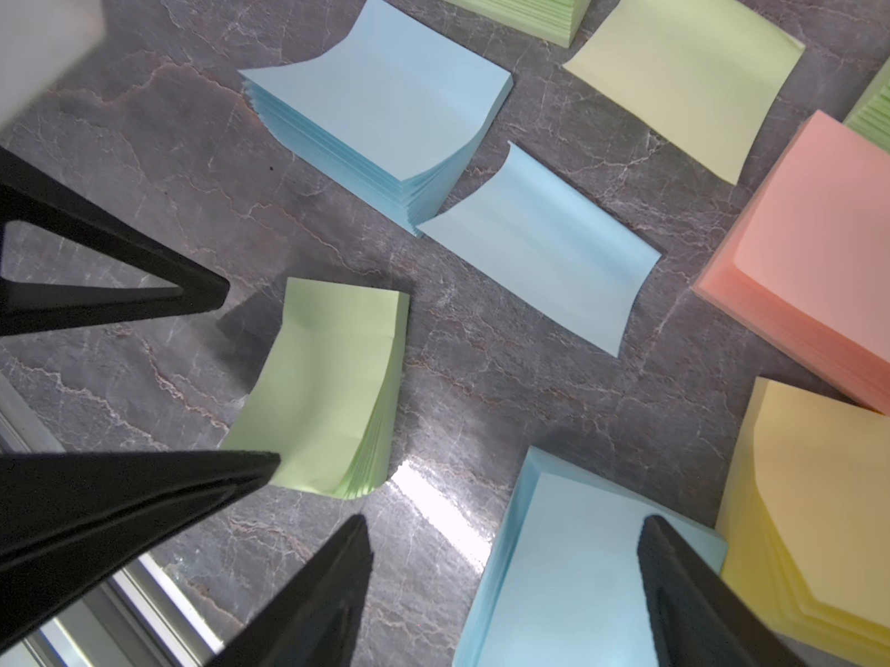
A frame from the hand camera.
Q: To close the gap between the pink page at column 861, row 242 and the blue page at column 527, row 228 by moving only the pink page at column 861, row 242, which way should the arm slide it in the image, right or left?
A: left
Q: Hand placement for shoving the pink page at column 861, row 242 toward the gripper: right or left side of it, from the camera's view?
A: right
